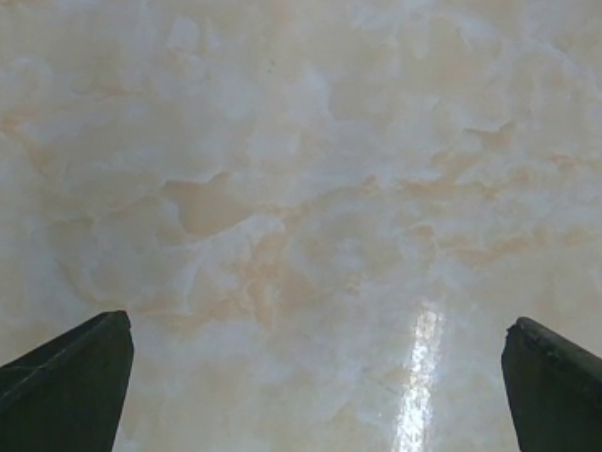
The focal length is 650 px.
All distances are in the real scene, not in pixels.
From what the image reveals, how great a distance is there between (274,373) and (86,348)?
0.597 feet

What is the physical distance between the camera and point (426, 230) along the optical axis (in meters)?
0.316

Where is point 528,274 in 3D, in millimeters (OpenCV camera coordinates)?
(116, 25, 325)

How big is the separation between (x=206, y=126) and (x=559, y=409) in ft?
0.728

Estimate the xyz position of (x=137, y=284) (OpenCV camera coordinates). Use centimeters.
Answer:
(-7.3, 2.6, 28.8)

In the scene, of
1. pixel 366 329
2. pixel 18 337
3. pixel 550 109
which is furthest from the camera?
pixel 550 109

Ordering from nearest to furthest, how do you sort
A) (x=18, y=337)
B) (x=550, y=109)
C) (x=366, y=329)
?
1. (x=18, y=337)
2. (x=366, y=329)
3. (x=550, y=109)

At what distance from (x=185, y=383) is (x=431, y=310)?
0.122m

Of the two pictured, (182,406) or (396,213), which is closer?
(182,406)

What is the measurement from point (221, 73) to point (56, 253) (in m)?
0.110

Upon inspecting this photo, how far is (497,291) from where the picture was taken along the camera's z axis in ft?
1.053

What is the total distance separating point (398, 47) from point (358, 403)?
6.87 inches

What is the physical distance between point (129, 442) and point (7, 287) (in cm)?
8.6

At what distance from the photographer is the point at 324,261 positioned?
305 millimetres

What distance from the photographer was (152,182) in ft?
0.961

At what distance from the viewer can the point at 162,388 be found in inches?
11.29

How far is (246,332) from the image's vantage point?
0.296 metres

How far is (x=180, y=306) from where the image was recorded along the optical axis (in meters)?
0.291

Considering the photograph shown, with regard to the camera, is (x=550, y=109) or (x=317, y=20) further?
(x=550, y=109)

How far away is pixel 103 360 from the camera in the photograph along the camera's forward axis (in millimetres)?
131

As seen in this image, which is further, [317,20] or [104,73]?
[317,20]

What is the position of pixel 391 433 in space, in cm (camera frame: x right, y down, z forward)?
(4.4, 9.9, 30.5)

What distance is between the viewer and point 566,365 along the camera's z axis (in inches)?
4.35
